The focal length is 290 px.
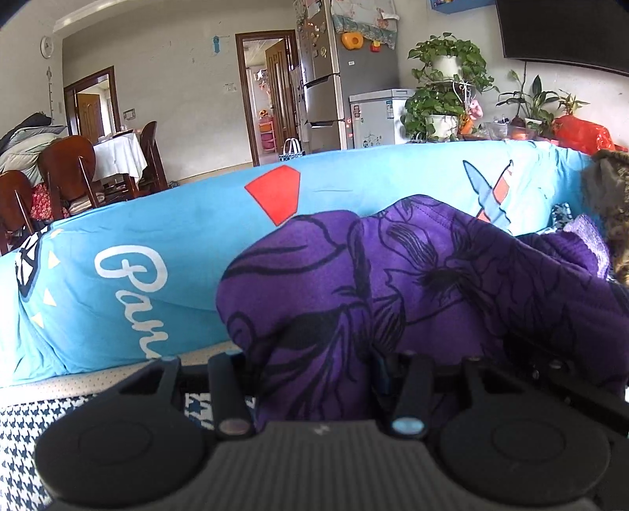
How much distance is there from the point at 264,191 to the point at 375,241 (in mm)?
154

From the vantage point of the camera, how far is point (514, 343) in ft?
0.395

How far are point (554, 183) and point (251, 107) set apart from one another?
4063mm

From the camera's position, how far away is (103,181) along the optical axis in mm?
1333

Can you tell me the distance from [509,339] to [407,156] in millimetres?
286

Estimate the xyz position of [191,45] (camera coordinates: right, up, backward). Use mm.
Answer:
(-1729, 2994, -2751)

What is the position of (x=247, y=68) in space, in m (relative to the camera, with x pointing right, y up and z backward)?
(-1.073, 2.934, -3.412)

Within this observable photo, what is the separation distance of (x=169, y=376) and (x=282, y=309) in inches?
1.67

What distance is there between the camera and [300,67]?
7.369 feet

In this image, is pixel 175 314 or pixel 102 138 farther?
pixel 102 138

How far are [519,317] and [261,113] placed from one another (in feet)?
15.464

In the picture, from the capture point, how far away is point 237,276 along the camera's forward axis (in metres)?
0.099

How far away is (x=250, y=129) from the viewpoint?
11.998 feet

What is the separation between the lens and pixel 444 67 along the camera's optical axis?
1.187m

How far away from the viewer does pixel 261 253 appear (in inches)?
3.93

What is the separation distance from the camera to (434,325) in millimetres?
150

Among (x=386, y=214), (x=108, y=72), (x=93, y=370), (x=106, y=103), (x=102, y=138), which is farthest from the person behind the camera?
(x=106, y=103)

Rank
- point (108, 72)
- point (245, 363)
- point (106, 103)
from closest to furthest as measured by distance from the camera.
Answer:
1. point (245, 363)
2. point (108, 72)
3. point (106, 103)

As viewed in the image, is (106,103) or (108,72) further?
(106,103)

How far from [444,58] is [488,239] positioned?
1.606 m

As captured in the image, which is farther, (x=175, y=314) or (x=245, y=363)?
(x=175, y=314)

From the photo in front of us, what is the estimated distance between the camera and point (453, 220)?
192 millimetres

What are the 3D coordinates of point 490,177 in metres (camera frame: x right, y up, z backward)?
(0.260, 0.143, -0.379)
